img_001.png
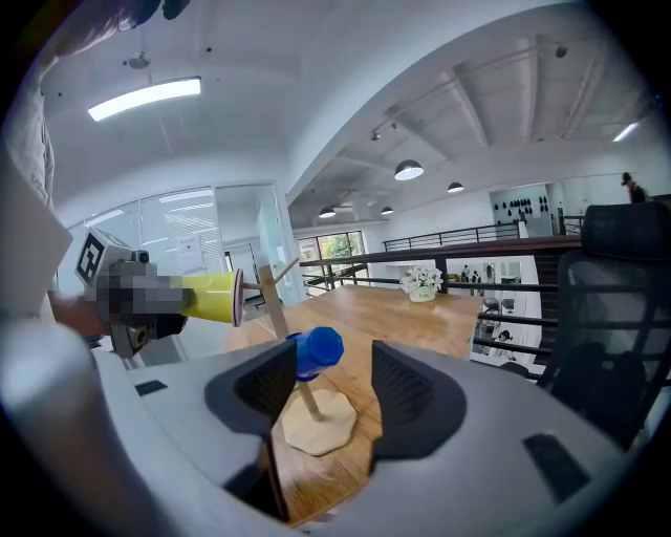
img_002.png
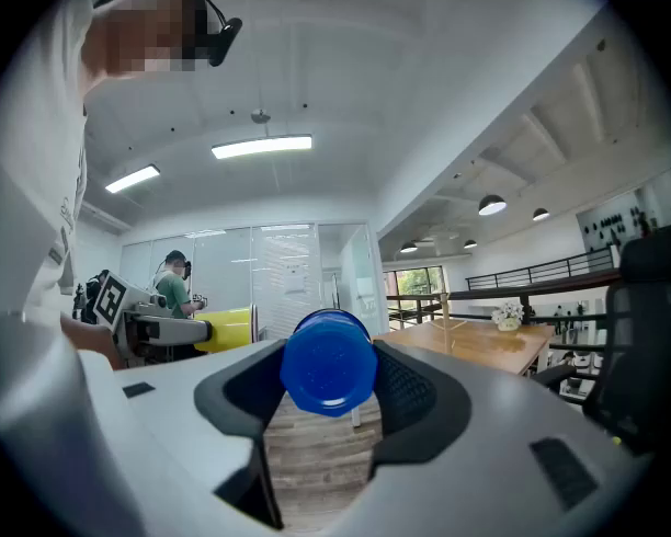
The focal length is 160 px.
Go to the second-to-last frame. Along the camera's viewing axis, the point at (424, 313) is 0.60 m out.
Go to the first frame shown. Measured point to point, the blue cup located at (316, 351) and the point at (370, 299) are 0.79 m apart.
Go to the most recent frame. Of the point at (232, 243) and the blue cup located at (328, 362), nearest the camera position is the blue cup located at (328, 362).
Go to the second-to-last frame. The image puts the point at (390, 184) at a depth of 5.82 m.
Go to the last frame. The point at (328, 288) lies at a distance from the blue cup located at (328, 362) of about 5.00 m.
